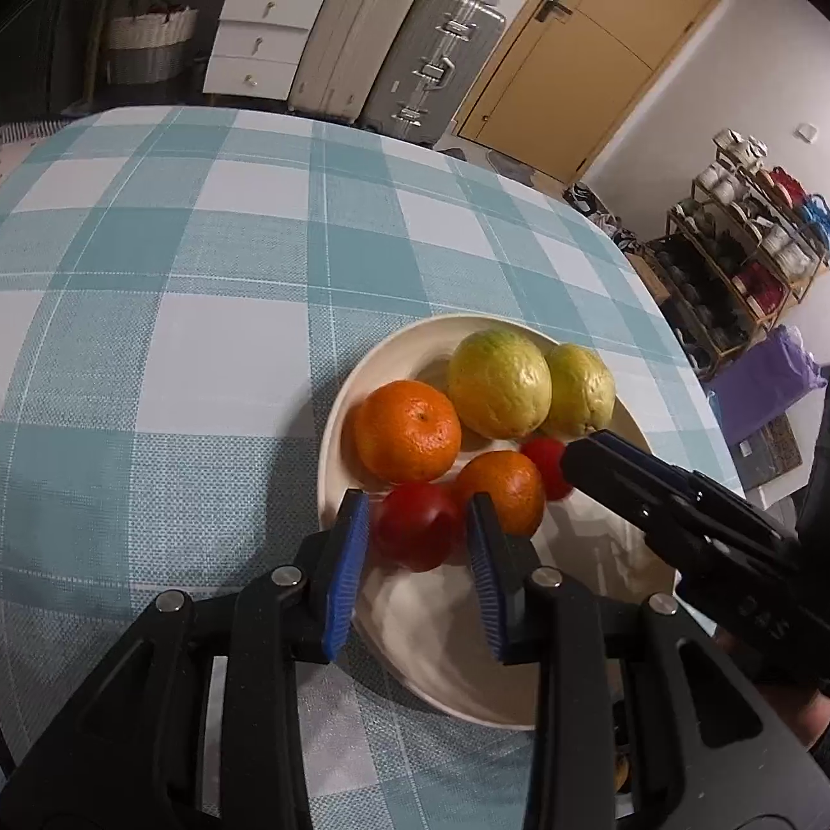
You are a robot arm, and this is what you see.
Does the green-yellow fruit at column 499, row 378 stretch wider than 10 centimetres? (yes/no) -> no
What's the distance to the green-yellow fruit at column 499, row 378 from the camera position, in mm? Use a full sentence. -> The distance between the lens and the green-yellow fruit at column 499, row 378 is 181 millimetres.
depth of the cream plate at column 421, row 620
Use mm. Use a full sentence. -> The cream plate at column 421, row 620 is at a depth of 151 millimetres.
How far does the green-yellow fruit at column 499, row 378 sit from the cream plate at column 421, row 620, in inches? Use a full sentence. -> The direct distance between the cream plate at column 421, row 620 and the green-yellow fruit at column 499, row 378 works out to 4.6 inches.
